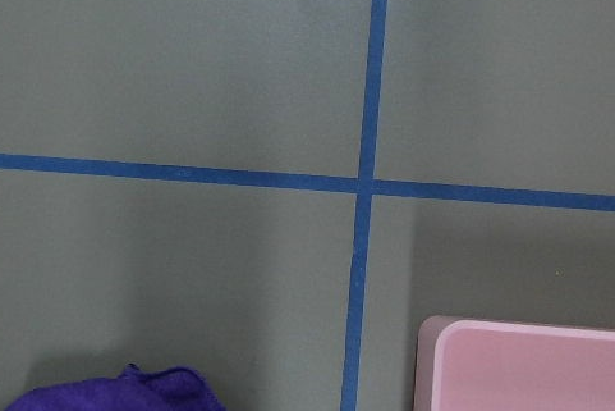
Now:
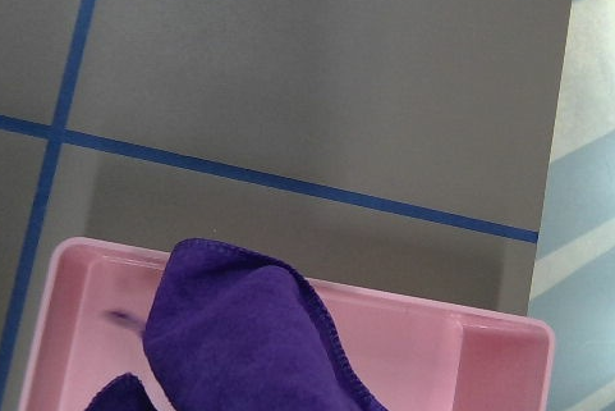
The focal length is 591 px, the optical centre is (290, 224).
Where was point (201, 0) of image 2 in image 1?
[503, 4]
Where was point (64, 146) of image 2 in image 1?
[375, 198]
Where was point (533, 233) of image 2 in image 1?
out of view
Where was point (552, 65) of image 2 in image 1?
out of view
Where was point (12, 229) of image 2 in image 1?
[334, 297]
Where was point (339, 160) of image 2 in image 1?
out of view
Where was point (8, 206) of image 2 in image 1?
[327, 272]
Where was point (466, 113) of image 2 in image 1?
out of view
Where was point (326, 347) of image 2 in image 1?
out of view
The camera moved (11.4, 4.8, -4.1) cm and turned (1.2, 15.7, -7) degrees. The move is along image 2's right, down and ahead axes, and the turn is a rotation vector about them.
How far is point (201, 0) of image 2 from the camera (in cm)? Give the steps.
In image 1: (503, 4)
Lens distortion: small
With the camera's turn undone = (503, 4) rotated by (-1.2, -15.7, 7) degrees = (354, 47)
Disparity in x = 354 - 201 = 153 px
Pixels from centre = 354 - 290 = 64 px
Depth = (focal length * move right - pixels from centre * move ahead) / disparity = (591 * 11.4 - 64 * (-4.1)) / 153 = (6737.4 - (-262.4)) / 153 = 6999.8 / 153 = 45.8 cm
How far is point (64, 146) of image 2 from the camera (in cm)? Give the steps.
In image 1: (375, 198)
Lens distortion: small
With the camera's turn undone = (375, 198) rotated by (-1.2, -15.7, 7) degrees = (214, 211)
Disparity in x = 214 - 64 = 150 px
Pixels from centre = 214 - 290 = -76 px
Depth = (focal length * move right - pixels from centre * move ahead) / disparity = (591 * 11.4 - (-76) * (-4.1)) / 150 = (6737.4 - 311.6) / 150 = 6425.8 / 150 = 42.8 cm
